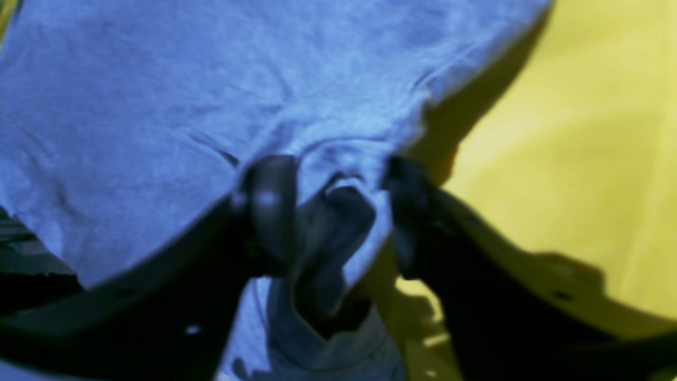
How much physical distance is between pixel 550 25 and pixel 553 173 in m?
0.07

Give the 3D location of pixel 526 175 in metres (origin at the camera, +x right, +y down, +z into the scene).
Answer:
(0.092, -0.007, 0.143)

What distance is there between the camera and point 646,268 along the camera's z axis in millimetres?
128

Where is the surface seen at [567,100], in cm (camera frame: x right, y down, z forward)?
(10.9, -4.3, 13.8)

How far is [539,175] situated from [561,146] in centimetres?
1.7

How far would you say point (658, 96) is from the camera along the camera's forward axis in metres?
0.13

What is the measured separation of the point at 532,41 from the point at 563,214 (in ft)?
0.28

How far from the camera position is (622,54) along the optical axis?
0.13 metres

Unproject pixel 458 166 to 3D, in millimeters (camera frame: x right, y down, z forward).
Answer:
(56, -12, 139)

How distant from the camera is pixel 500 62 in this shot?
0.13m

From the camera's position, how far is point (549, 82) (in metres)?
0.14

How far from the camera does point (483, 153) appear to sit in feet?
0.48

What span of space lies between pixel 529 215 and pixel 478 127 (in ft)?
0.17

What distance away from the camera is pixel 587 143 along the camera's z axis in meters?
0.14

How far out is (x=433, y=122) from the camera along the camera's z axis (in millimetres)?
138

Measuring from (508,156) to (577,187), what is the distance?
1.31 inches

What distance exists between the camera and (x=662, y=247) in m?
0.13
